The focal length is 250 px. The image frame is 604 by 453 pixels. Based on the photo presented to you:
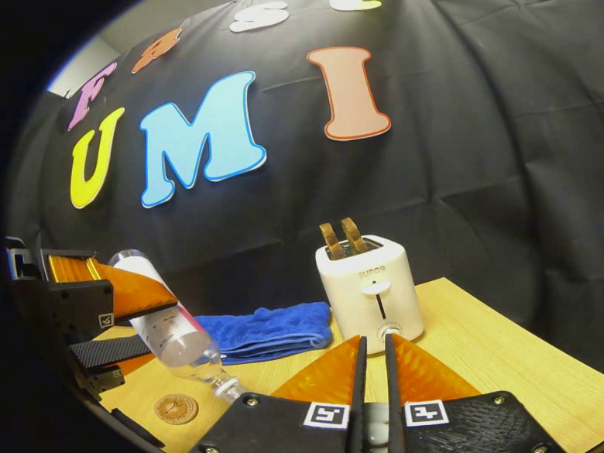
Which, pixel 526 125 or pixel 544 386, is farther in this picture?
pixel 526 125

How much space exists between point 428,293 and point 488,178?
12.31 inches

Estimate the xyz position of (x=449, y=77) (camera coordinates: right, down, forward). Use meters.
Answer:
(0.331, -0.435, 0.432)

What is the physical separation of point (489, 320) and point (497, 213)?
27.6 cm

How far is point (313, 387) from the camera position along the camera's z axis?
87 millimetres

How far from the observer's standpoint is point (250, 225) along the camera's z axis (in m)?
0.526

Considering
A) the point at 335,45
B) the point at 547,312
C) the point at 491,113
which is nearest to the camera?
the point at 547,312

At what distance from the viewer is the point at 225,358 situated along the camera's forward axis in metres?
0.377

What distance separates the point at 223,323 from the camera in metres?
0.492

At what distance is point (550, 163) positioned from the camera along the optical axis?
0.263m

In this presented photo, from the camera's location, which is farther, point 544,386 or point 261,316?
point 261,316

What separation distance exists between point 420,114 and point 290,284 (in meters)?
0.549

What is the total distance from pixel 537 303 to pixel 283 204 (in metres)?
0.614

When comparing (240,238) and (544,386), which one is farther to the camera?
(240,238)

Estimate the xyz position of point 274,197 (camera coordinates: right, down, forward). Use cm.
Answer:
(-6.0, -6.8, 52.1)

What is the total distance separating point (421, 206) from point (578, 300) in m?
0.424

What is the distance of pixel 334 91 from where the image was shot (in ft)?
1.681

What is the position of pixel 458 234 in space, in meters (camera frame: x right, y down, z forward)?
(0.350, 0.019, 0.475)

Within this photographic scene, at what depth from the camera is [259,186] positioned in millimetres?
519

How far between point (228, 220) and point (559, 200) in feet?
2.182

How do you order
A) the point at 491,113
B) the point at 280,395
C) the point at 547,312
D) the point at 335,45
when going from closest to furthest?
the point at 280,395, the point at 547,312, the point at 491,113, the point at 335,45

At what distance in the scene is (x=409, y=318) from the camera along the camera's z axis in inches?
11.55

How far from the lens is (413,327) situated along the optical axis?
29.5cm
